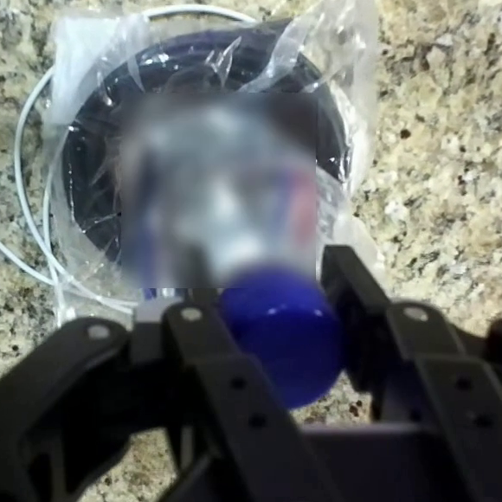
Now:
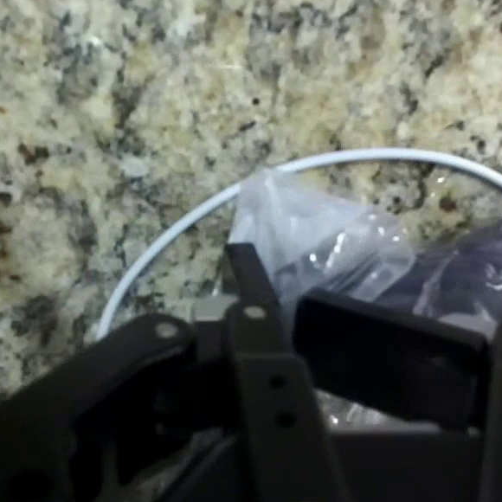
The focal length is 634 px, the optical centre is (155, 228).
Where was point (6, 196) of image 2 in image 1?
out of view
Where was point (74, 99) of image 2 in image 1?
[11, 45]
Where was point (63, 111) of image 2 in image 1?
[7, 53]
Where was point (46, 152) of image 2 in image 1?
[3, 78]
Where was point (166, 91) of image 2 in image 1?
[60, 30]
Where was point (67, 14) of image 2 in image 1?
out of view
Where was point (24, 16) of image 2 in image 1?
out of view
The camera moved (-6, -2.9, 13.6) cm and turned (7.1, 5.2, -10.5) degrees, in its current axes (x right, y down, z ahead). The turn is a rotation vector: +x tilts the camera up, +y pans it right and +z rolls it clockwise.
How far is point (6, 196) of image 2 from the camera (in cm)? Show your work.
Same point in image 1: out of view, so can't triangulate
Depth by eye ~ 16.8 cm
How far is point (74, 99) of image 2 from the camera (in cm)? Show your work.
Same point in image 1: (11, 45)
Lens distortion: small
Corrected for the turn = (11, 45) rotated by (-7.1, -5.2, 10.5) degrees = (-17, 96)
Parallax in x = -17 - 74 = -91 px
Pixels from centre = -17 - 155 = -172 px
Depth = (focal length * move right - pixels from centre * move ahead) / parallax = (634 * (-6) - (-172) * 13.6) / (-91) = (-3804 - (-2339.2)) / (-91) = -1464.8 / (-91) = 16.1 cm
